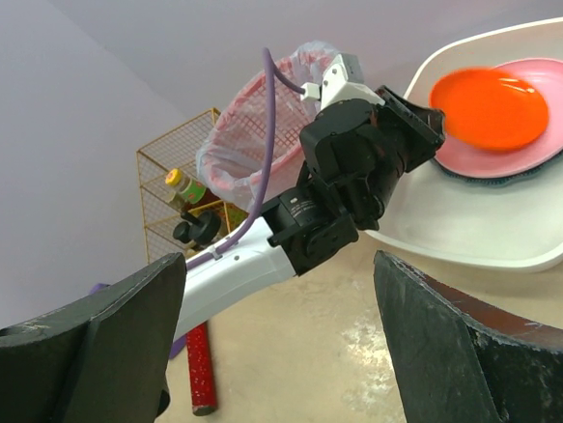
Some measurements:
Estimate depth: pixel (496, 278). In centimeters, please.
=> 46.3 centimeters.
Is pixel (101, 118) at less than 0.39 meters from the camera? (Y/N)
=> N.
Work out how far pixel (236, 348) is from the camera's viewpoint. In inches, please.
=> 26.8 inches.
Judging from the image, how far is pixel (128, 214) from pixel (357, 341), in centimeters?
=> 61.2 centimeters.
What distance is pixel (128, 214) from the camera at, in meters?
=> 0.892 meters.
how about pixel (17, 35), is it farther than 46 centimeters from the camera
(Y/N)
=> Y.
